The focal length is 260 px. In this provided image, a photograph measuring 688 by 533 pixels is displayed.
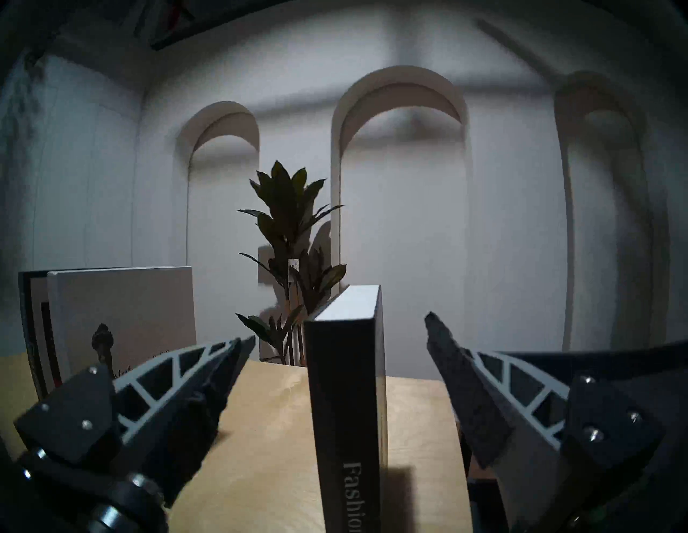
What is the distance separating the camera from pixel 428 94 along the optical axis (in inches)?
61.33

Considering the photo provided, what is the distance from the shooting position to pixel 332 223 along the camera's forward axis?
1580 millimetres

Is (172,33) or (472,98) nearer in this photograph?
(472,98)

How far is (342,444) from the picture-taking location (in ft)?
0.40

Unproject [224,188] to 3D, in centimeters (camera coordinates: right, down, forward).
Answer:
(-89.0, -61.1, 194.5)

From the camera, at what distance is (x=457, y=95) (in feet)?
4.53

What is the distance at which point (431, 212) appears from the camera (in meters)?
1.57

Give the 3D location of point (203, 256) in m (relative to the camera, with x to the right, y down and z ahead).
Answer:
(-1.083, -0.085, 2.006)

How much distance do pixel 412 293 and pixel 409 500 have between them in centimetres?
140.6

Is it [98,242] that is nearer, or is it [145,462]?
[145,462]

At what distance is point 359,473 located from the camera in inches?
4.81

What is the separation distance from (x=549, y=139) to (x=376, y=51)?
3.727 feet

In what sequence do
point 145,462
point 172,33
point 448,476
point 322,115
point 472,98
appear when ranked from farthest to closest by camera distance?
point 172,33
point 322,115
point 472,98
point 448,476
point 145,462

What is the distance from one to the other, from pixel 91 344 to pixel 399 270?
154.8 centimetres

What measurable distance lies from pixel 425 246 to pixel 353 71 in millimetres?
1176

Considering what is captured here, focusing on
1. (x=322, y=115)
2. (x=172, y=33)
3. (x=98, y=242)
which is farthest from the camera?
(x=172, y=33)

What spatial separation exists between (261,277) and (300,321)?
1.289ft

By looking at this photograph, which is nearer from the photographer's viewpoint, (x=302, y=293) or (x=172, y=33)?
(x=302, y=293)

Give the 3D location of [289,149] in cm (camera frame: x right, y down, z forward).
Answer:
(-32.2, -74.2, 160.3)

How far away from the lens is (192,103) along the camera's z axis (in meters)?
1.79

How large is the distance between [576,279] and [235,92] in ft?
8.32

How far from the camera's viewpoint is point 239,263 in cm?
191.5

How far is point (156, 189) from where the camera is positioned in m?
1.88
